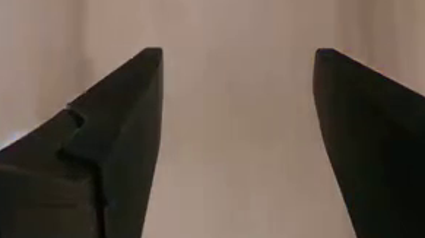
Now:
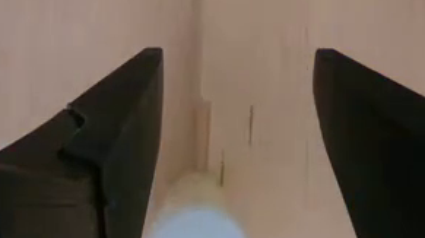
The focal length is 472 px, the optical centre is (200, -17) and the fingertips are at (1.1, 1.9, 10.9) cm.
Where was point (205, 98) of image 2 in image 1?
[87, 57]
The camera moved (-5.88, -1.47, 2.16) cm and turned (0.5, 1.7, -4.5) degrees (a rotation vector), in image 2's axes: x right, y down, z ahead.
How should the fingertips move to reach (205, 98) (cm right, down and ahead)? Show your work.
Same point in image 1: (87, 57)
Lens distortion: small
With the camera's turn undone = (87, 57) rotated by (-0.5, -1.7, 4.5) degrees = (66, 52)
Parallax in x = 66 - 205 = -139 px
Pixels from centre = 66 - 200 = -134 px
Depth = (focal length × move right - pixels from centre × move ahead) / parallax = (472 × (-5.88) - (-134) × 2.16) / (-139) = (-2775.36 - (-289.44)) / (-139) = -2485.92 / (-139) = 17.9 cm
Right of the camera = (x - centre x) × depth / focal length = (205 - 200) × 17.9 / 472 = 0.2 cm
Down from the camera = (y - centre y) × depth / focal length = (98 - (-17)) × 17.9 / 472 = 4.4 cm
Offset = (right, down, depth) - fingertips = (0.2, 4.4, 17.9) - (1.1, 1.9, 10.9) = (-0.9, 2.5, 7.0) cm
Between the fingers? no
